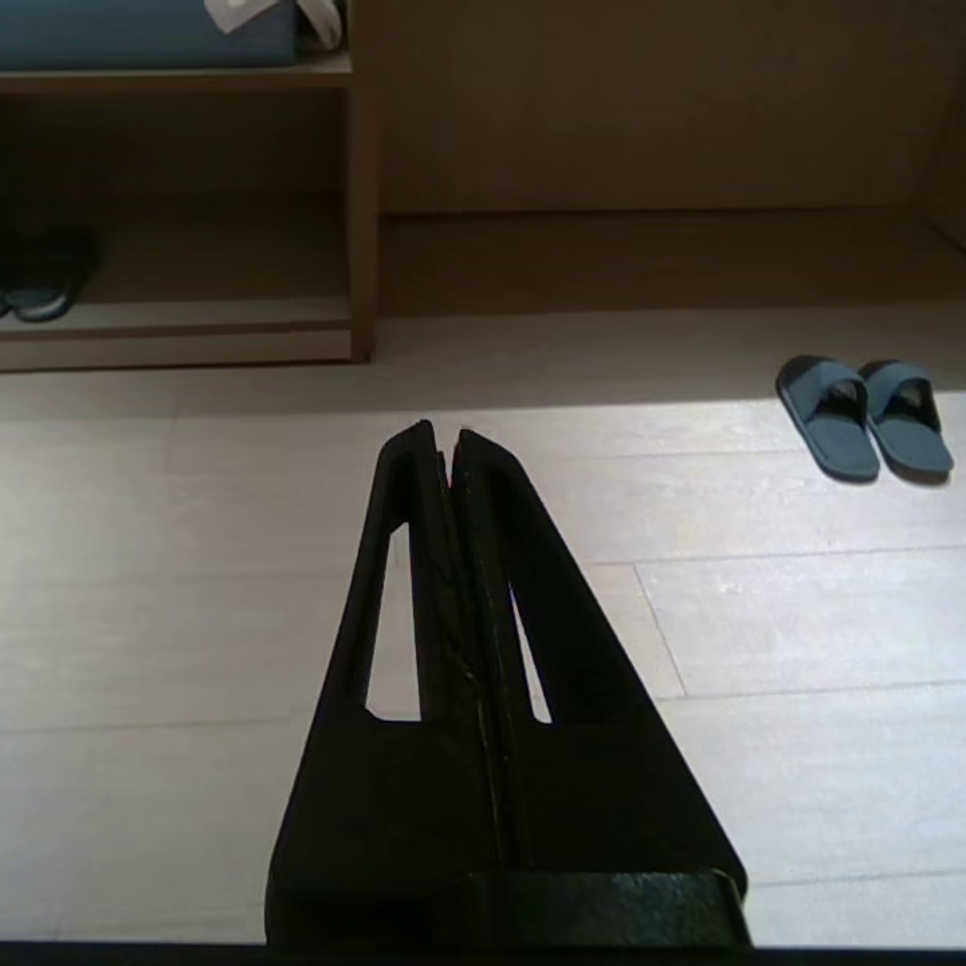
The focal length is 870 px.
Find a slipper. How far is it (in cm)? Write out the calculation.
Pixel: (820, 387)
Opposite edges: (802, 435), (865, 401)
Size in the image = sqrt((865 - 802)^2 + (435 - 401)^2) = 72 px
Actual size ≈ 10.6 cm
Depth = focal length * actual size / size in the image = 870 * 10.6 / 72 = 128.1 cm
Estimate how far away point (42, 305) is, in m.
1.287
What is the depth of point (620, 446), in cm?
121.3
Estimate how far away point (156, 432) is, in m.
1.218
